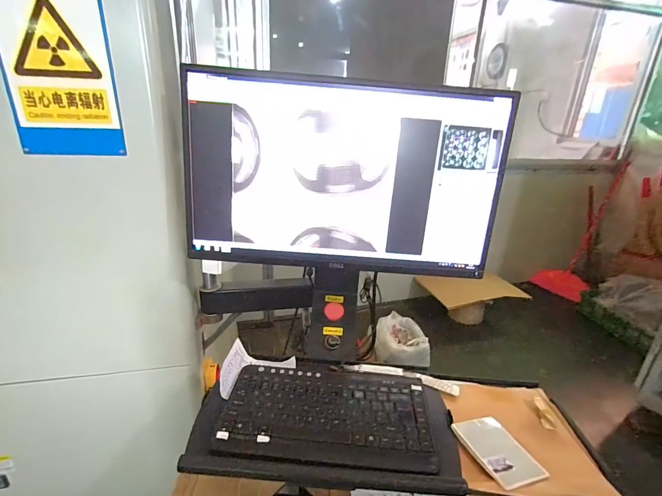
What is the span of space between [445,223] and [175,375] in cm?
66.6

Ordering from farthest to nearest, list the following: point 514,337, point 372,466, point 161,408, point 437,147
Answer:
point 514,337 > point 161,408 > point 437,147 > point 372,466

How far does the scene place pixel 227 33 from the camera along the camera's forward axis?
1.620 metres

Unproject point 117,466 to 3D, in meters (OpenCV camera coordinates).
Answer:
(-0.494, 0.504, 0.778)

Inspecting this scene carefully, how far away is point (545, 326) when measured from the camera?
74.19 inches

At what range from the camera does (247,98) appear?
55.0cm

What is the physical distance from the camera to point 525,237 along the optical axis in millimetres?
2262

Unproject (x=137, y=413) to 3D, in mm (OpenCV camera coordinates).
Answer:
(-438, 376, 763)

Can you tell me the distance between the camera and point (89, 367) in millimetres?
753

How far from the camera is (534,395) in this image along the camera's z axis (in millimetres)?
599

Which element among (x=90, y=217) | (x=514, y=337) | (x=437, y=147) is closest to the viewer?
(x=437, y=147)

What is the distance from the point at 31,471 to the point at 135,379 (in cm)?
33.1

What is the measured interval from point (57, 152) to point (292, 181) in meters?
0.407

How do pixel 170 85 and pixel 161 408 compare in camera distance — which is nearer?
pixel 170 85

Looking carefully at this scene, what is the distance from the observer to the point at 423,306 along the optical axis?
6.945 feet

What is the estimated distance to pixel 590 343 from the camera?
68.55 inches

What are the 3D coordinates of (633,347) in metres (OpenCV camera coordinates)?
(1.496, 0.491, 1.666)

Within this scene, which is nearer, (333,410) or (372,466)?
(372,466)

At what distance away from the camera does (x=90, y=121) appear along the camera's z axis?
0.568m

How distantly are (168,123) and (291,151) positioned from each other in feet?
0.772

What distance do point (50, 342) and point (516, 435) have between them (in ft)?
3.023

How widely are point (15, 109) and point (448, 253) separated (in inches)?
30.25

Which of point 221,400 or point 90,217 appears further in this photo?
point 90,217
